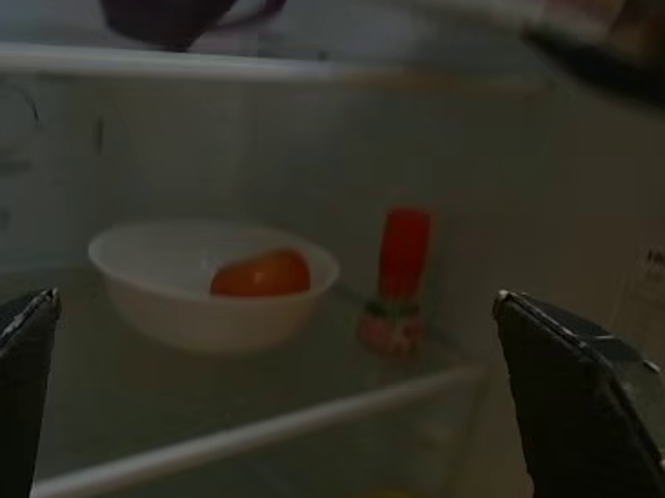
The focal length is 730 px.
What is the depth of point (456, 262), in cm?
46.3
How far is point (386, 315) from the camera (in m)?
0.450
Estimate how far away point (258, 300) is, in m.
0.406
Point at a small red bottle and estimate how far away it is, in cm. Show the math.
Pixel: (393, 317)
Endpoints: (387, 354), (401, 210)
Size in the image = sqrt((401 - 387)^2 + (354 - 210)^2) = 145 px
Physical size ≈ 9.0 cm
Depth = focal length * physical size / size in the image = 730 * 9.0 / 145 = 45.3 cm
